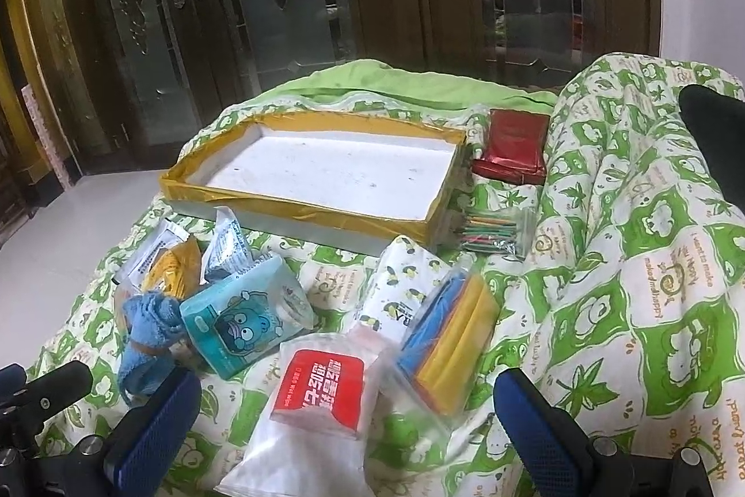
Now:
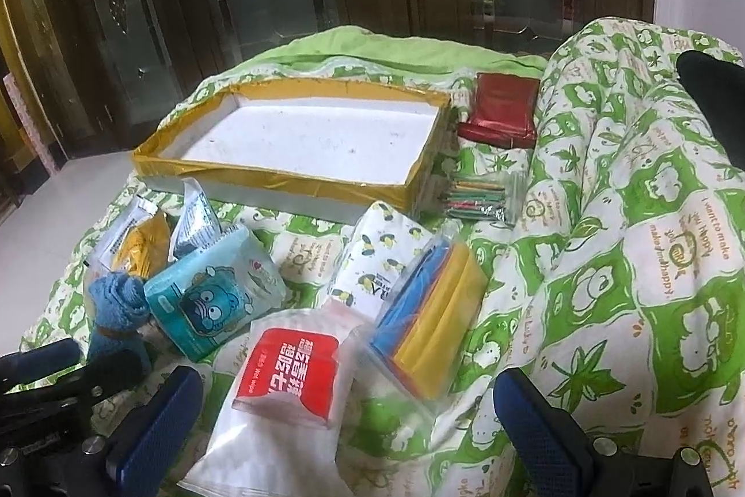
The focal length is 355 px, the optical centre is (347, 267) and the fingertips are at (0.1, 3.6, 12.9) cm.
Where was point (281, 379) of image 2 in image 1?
[314, 394]
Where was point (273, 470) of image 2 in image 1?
[305, 477]
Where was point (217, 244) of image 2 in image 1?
[253, 270]
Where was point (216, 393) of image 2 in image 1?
[246, 408]
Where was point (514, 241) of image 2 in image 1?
[524, 273]
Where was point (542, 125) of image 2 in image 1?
[551, 162]
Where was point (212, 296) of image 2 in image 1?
[245, 318]
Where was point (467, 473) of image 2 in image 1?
[482, 481]
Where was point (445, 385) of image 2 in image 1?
[461, 403]
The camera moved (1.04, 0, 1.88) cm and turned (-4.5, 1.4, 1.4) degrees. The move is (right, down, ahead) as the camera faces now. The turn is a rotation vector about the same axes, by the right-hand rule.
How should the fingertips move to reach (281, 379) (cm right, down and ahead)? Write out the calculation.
Same point in image 1: (314, 394)
Lens distortion: small
Corrected for the turn = (314, 394) rotated by (4.5, -1.4, -1.4) degrees = (309, 364)
Shift in x = 309 − 281 = 28 px
Pixels from centre = 309 − 347 = -38 px
Depth = (focal length × move right − pixels from centre × move ahead) / shift = (355 × 1.04 − (-38) × 1.88) / 28 = (369.2 − (-71.44)) / 28 = 440.64 / 28 = 15.7 cm
Right of the camera ≈ -3.1 cm
Down from the camera ≈ 5.2 cm
From the fingertips = (right, down, depth) − fingertips = (-3.1, 5.2, 15.7) − (0.1, 3.6, 12.9) = (-3.2, 1.6, 2.8) cm
Would the fingertips close on that exact spot? no
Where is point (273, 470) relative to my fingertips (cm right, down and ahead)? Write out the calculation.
Same point in image 1: (305, 477)
Lens distortion: too large to triangulate
Estimated depth ≈ 12.3 cm
Right of the camera ≈ -3.0 cm
Down from the camera ≈ 8.1 cm
From the fingertips = (right, down, depth) − fingertips = (-3.0, 8.1, 12.3) − (0.1, 3.6, 12.9) = (-3.1, 4.5, -0.6) cm
Would the fingertips close on that exact spot? no
